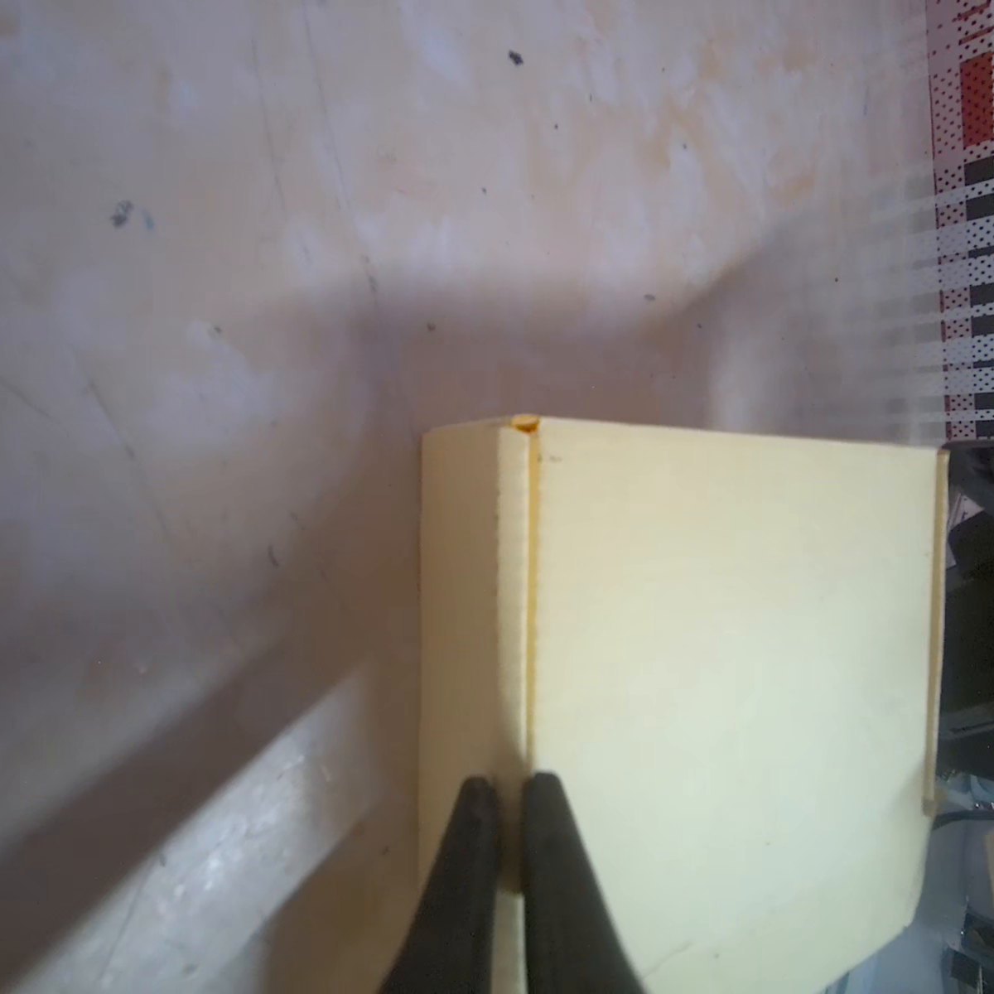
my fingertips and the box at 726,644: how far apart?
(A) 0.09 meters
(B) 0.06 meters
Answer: (B) 0.06 meters
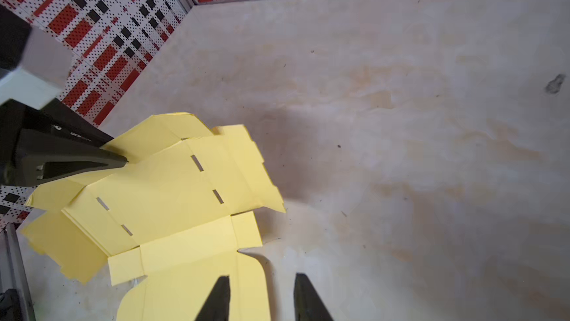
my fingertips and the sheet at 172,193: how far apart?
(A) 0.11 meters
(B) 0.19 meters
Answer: (B) 0.19 meters
